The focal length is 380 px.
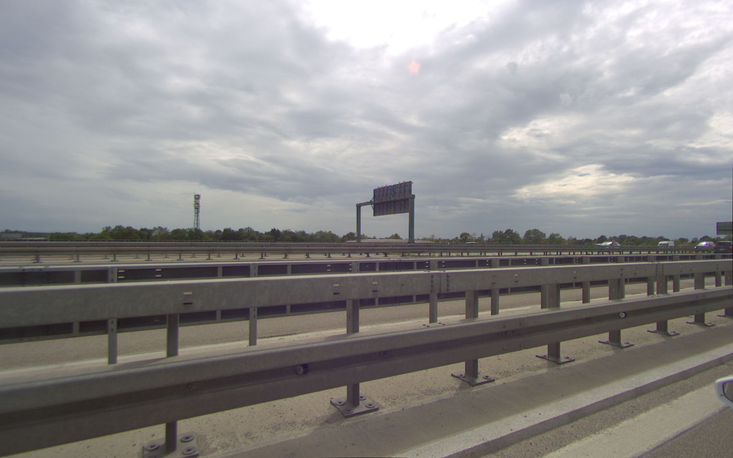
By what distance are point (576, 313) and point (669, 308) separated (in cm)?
225

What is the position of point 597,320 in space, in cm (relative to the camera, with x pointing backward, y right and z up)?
(-419, 254, -94)

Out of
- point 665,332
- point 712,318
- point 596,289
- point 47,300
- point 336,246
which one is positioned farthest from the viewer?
point 336,246

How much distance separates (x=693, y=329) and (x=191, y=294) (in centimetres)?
962

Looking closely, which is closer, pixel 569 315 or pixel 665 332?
pixel 569 315

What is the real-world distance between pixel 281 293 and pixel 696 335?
7.76 metres

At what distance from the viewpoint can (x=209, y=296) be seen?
8.58 m

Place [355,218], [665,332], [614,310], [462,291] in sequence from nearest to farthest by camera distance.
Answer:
[462,291] < [614,310] < [665,332] < [355,218]

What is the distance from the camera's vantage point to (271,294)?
9005mm

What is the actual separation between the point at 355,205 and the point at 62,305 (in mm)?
55164

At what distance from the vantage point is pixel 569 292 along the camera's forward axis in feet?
33.5

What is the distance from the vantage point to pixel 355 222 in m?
62.2

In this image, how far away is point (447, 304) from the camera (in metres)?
8.30

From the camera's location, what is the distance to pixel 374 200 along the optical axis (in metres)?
57.7

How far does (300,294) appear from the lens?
9209mm

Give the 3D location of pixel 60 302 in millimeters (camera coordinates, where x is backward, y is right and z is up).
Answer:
(-7658, -6298, -1384)

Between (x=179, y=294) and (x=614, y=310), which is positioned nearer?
(x=614, y=310)

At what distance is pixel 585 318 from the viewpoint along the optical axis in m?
4.11

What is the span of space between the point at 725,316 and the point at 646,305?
334 centimetres

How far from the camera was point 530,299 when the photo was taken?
9187mm

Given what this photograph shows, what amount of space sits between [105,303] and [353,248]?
52.4 feet

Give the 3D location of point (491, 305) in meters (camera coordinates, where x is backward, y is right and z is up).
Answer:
(-6.24, 2.03, -1.17)

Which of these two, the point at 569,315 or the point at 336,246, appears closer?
the point at 569,315
